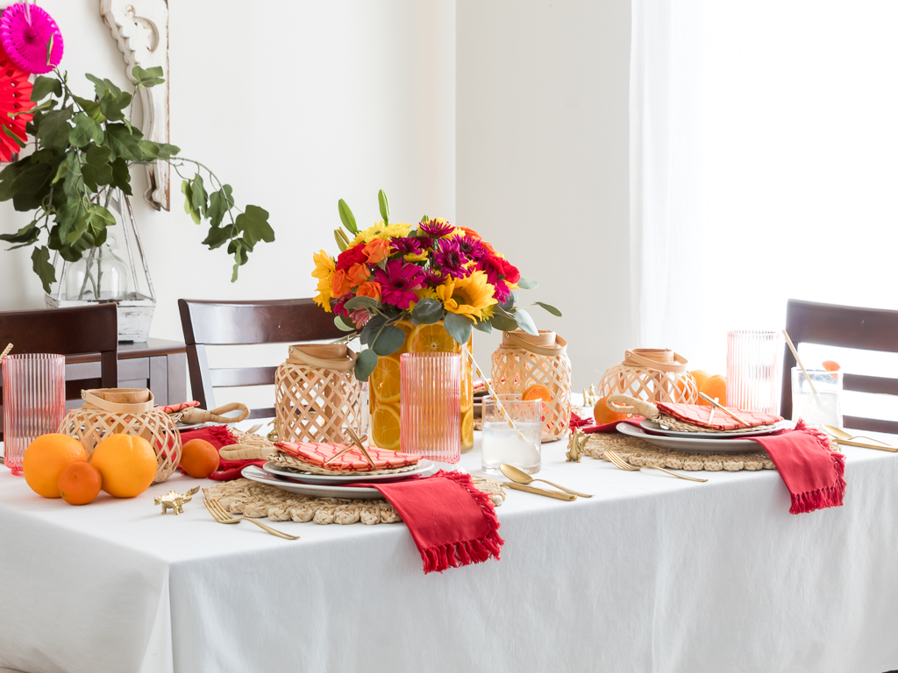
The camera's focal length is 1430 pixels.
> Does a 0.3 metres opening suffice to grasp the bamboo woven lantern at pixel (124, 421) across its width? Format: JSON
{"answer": true}
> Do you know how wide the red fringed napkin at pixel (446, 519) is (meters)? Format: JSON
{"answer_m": 0.12}
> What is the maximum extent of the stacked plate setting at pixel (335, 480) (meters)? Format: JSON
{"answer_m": 0.26}
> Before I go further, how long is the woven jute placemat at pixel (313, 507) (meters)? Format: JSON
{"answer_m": 0.39}
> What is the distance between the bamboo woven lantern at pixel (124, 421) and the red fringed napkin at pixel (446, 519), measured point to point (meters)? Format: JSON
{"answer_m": 0.52}
